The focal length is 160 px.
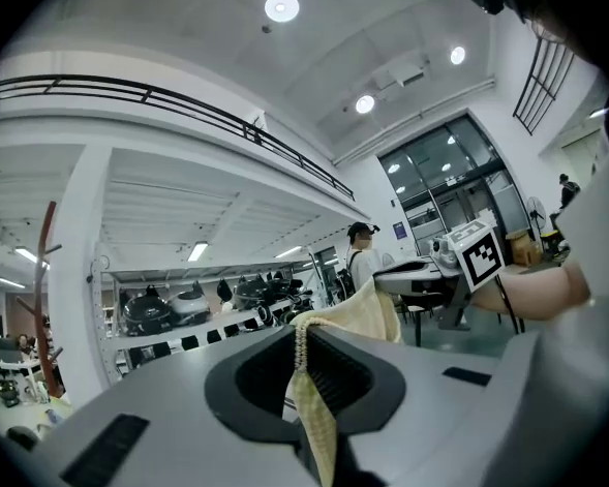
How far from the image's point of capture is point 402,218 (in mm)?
4150

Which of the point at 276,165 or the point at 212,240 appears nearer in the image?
the point at 276,165

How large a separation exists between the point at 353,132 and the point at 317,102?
1.811 m

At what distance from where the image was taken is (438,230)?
3619 millimetres

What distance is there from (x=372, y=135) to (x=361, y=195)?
80.09 inches

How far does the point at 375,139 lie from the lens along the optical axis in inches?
163.64

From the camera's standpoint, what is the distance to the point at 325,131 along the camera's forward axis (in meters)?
4.423

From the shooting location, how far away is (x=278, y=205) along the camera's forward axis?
105.81 inches

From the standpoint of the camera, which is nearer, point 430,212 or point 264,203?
point 264,203

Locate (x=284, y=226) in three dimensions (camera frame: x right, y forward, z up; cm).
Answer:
(-46.8, 370.6, 39.8)

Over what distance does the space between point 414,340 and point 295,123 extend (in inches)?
201.40

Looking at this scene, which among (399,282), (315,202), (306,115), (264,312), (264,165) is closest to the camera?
(399,282)

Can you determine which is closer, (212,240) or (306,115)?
(212,240)

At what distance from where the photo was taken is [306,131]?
378.9 cm

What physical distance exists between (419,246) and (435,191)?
66.30 inches

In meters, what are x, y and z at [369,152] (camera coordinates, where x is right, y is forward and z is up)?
(2.176, 4.617, 3.034)

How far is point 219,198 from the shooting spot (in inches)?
77.04

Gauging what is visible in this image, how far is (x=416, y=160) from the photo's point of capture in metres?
4.016

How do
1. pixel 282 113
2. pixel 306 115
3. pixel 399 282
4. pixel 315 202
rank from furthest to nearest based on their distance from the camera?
pixel 306 115, pixel 282 113, pixel 315 202, pixel 399 282

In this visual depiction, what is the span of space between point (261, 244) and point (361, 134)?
4.817 metres

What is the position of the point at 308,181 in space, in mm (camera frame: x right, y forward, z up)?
(65, 2238, 923)

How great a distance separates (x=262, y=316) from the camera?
112.5 centimetres

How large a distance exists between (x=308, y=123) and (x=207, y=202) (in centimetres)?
387.5
